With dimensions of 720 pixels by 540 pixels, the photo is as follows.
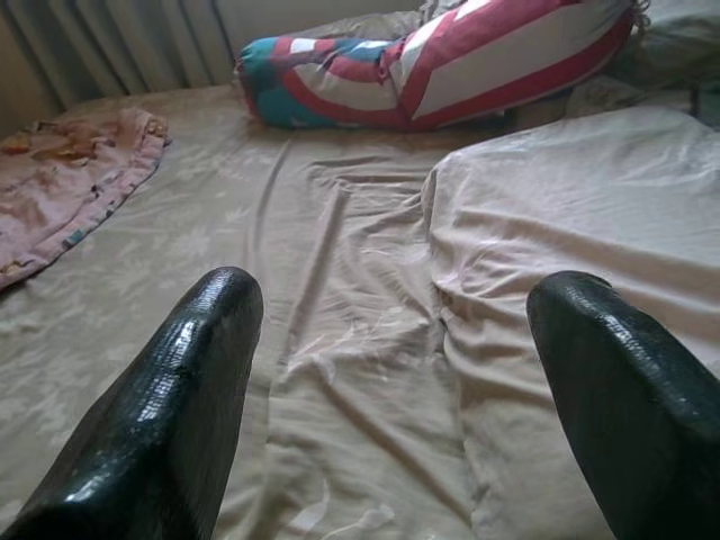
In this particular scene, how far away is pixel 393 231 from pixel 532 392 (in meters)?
0.431

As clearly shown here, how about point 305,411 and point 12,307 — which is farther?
point 12,307

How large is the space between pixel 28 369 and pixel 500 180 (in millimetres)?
689

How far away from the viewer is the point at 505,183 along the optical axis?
1.976 feet

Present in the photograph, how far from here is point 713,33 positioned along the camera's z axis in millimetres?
746

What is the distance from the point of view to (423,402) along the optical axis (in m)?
0.473

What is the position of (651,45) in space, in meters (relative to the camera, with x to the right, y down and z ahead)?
(0.501, -0.389, 0.772)

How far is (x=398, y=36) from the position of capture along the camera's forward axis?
1.176m

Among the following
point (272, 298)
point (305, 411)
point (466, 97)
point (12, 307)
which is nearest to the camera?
point (305, 411)

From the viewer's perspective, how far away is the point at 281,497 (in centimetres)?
40.9

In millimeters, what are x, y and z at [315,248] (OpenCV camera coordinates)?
(-76, -35, 722)

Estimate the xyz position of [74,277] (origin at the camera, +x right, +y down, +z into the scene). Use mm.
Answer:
(-496, 13, 769)

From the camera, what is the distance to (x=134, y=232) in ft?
2.804

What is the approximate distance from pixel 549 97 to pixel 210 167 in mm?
726

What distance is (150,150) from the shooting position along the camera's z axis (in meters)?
1.092

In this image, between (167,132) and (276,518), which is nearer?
(276,518)

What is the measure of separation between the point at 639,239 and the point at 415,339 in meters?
0.258

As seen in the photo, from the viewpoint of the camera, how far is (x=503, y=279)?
1.510ft

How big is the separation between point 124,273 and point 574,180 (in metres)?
0.708

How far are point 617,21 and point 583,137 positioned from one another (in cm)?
22.4

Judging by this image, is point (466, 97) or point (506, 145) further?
point (466, 97)

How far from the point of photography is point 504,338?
40.4cm

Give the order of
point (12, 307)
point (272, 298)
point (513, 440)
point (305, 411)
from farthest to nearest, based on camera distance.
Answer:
point (12, 307) → point (272, 298) → point (305, 411) → point (513, 440)
